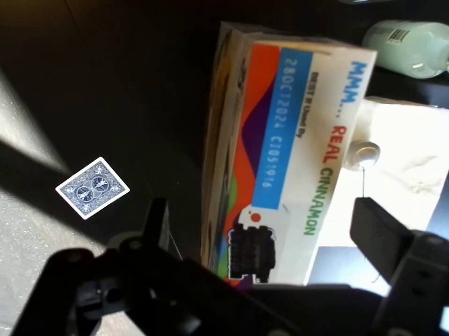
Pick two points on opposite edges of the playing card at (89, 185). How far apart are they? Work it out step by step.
Actual size ≈ 6.4 cm
Edges: (79, 171), (104, 207)
Size in pixels = sqrt((104 - 79)^2 + (207 - 171)^2) = 44 px
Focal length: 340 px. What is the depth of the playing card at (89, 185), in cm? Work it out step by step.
Depth = focal length * actual size / size in pixels = 340 * 6.4 / 44 = 49.5 cm
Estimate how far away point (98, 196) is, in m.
0.495
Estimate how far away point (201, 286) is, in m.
0.088
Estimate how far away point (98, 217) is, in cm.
51.0
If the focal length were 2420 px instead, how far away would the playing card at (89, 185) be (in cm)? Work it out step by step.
Depth = focal length * actual size / size in pixels = 2420 * 6.4 / 44 = 352.0 cm
